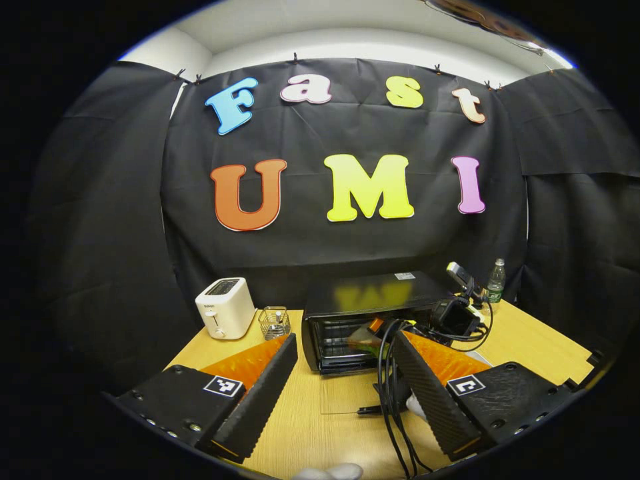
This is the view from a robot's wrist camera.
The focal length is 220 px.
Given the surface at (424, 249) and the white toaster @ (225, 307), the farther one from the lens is the surface at (424, 249).
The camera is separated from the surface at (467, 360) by 7.7 cm.
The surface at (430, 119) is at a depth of 66.9 cm.
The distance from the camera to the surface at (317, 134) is 69.6 cm.
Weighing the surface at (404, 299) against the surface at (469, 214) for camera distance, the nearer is the surface at (404, 299).
